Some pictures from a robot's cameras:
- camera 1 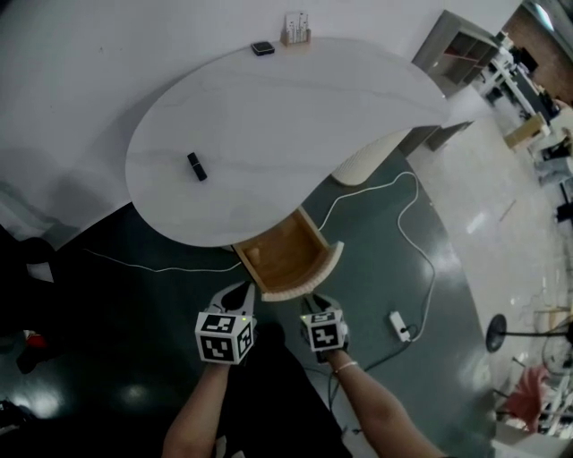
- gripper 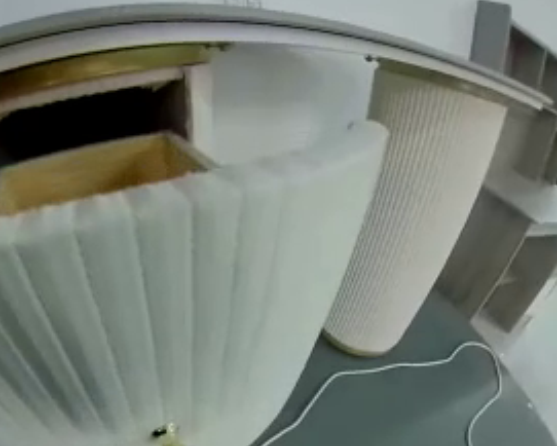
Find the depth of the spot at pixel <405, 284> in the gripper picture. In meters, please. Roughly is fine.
0.77 metres.
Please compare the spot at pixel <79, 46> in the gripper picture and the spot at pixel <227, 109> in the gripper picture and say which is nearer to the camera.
The spot at pixel <79, 46> in the gripper picture.
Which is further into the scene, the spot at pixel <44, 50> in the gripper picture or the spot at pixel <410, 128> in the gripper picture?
The spot at pixel <410, 128> in the gripper picture.
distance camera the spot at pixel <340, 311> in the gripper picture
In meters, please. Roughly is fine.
0.84 metres.
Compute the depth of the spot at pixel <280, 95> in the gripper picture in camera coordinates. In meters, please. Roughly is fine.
0.91 metres.
